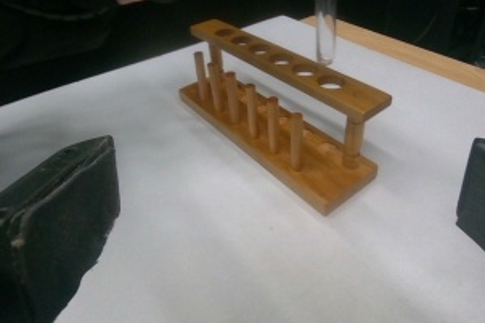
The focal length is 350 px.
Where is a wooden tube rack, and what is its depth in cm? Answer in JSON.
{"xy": [318, 166], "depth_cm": 30.6}
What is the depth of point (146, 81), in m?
0.485
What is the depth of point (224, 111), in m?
0.381
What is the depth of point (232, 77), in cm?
32.8
